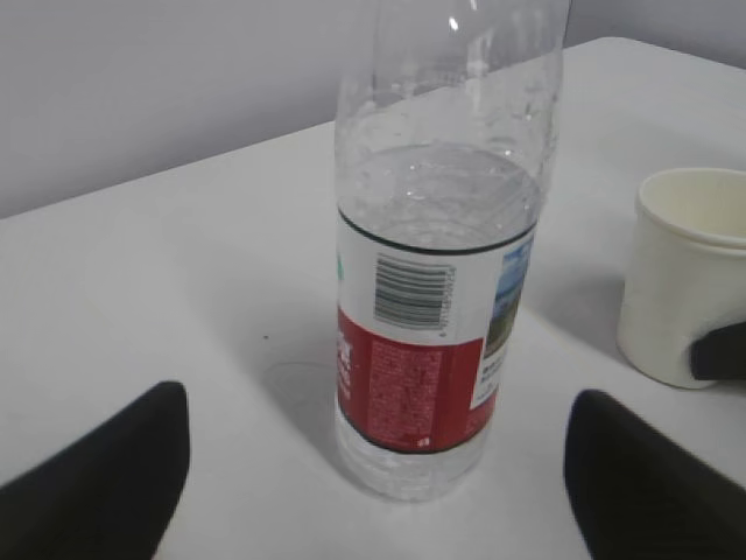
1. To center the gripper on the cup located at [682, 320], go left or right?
Right.
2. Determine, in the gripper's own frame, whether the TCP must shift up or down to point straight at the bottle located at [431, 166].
Up.
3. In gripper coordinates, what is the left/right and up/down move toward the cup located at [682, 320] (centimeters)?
Right: 13.4 centimeters / down: 4.4 centimeters.
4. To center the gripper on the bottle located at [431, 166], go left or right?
Right.
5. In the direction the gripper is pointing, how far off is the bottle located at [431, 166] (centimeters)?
5.1 centimeters.
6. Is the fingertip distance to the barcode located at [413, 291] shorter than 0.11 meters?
Yes.
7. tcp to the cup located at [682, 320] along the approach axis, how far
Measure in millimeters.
129 millimeters.
